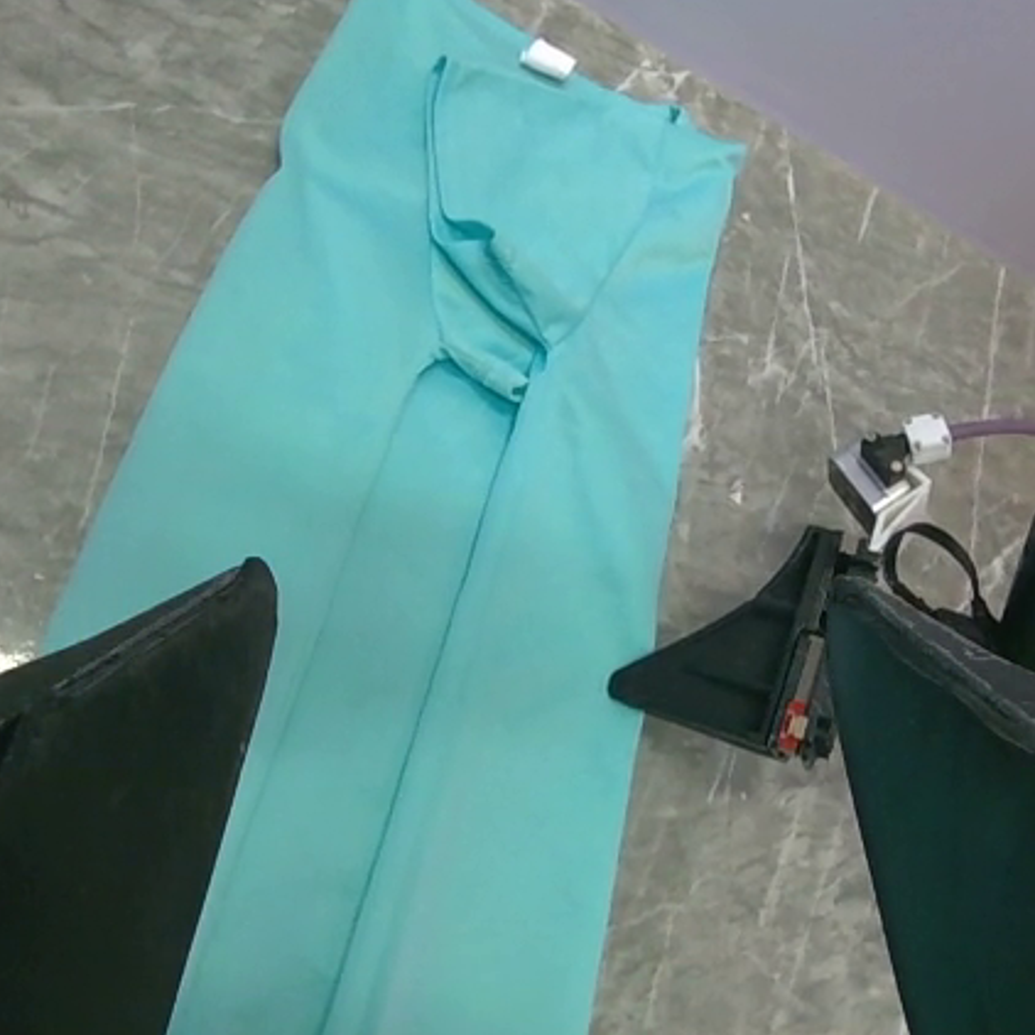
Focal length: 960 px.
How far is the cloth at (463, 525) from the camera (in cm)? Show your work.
Actual size ≈ 24.8 cm
Edge pixels: (120, 466), (661, 560)
Size in pixels = sqrt((661 - 120)^2 + (560 - 466)^2) = 549 px
Depth = focal length * actual size / size in pixels = 960 * 24.8 / 549 = 43.4 cm
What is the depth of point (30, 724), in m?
0.09
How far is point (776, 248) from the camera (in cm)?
62.1
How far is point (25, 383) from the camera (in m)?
0.35
